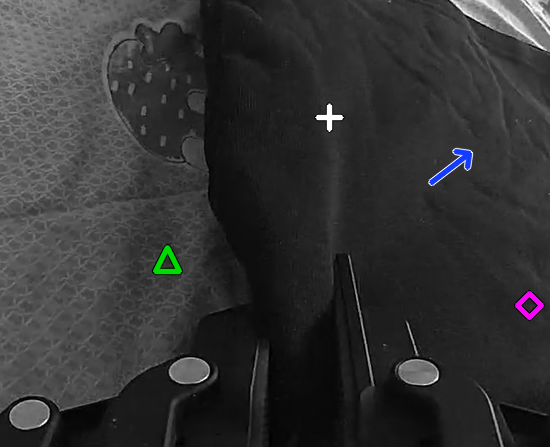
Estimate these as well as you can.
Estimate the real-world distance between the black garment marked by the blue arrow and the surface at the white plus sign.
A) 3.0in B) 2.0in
A
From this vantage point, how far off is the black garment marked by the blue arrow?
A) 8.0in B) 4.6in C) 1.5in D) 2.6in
A
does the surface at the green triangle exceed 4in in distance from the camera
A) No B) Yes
B
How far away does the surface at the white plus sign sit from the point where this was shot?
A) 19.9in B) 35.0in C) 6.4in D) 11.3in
C
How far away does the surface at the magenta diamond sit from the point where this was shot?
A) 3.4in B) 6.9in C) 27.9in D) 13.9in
B
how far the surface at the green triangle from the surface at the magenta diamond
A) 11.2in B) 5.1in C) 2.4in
B
